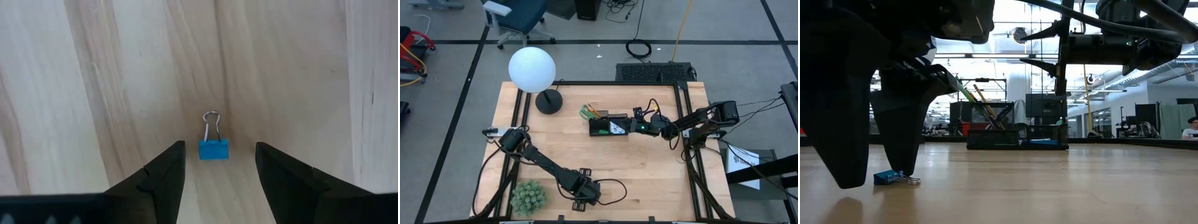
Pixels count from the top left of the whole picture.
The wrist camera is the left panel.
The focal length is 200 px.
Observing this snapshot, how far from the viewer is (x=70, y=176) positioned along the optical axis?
3.81 inches

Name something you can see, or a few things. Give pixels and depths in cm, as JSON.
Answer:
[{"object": "blue binder clip", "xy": [213, 148], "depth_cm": 9.8}]

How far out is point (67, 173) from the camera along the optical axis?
3.80 inches

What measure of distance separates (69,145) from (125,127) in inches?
1.08

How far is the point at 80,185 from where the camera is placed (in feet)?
0.324

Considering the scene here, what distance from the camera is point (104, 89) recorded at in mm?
90

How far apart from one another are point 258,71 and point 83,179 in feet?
0.323

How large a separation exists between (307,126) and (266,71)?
0.111ft

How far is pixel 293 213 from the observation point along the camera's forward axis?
7.2 centimetres

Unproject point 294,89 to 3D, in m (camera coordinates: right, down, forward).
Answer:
(0.044, -0.011, 0.094)

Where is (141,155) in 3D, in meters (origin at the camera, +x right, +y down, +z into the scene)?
(-0.029, 0.020, 0.097)

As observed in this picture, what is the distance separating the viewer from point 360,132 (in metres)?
0.100

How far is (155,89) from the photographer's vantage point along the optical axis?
0.297ft

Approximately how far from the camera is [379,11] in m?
0.090

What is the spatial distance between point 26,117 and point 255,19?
111 mm
